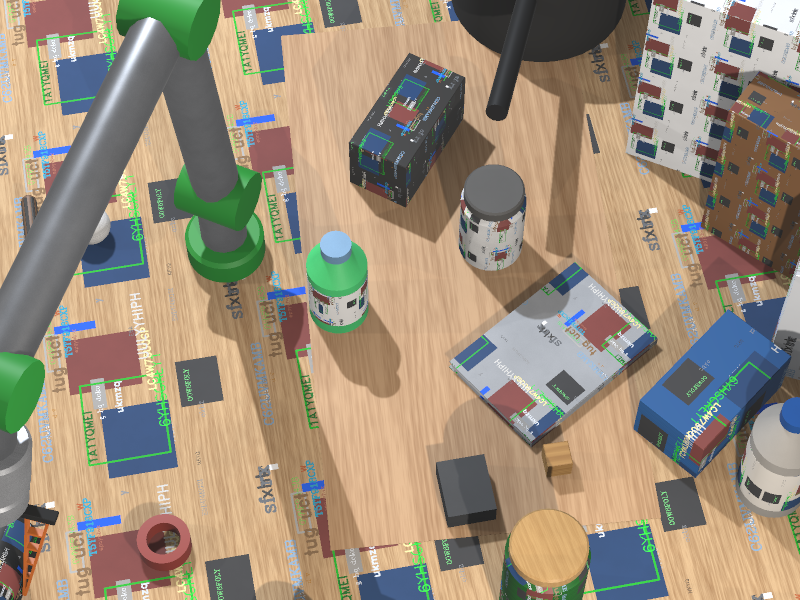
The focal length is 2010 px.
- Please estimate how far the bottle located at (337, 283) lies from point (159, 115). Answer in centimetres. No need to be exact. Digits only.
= 34
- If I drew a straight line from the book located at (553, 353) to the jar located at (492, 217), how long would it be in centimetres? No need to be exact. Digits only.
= 15
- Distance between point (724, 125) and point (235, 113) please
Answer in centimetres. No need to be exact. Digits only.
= 52
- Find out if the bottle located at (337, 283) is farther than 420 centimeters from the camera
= no
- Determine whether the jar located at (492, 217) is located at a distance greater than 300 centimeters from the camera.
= no
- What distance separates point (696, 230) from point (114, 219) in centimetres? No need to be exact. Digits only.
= 60
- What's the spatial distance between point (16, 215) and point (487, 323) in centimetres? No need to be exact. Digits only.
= 50
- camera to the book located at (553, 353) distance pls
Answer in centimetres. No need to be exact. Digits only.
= 199
